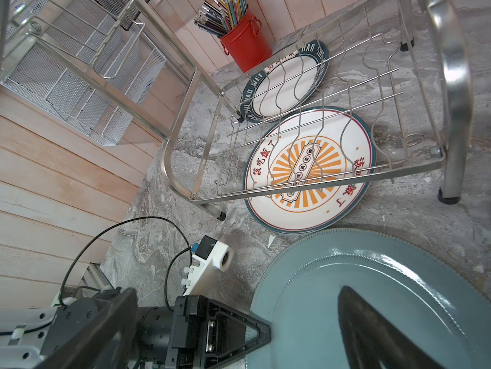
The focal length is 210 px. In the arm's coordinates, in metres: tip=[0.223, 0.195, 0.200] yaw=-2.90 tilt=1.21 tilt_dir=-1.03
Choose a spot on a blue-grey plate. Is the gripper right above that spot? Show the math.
Blue-grey plate: pixel (407, 283)
Spot straight below the gripper: (344, 322)
Error right in the image ≈ 0.065 m
Error up in the image ≈ 0.025 m
Image right, in the arm's axes = (cos(yaw), sin(yaw)) = (cos(-2.90), sin(-2.90)) = (-0.971, -0.239)
Image up, in the arm's axes = (-sin(yaw), cos(yaw)) = (0.239, -0.971)
Move = error right * image right + error up * image up = 0.065 * (-0.971, -0.239) + 0.025 * (0.239, -0.971) = (-0.057, -0.040) m
Goal = tip + move = (0.223, 0.195) + (-0.057, -0.040) = (0.166, 0.155) m
Distance to move = sqrt((-0.057)^2 + (-0.040)^2) = 0.070 m
Lined up (within 0.02 m)? 0.070 >= 0.02, so no
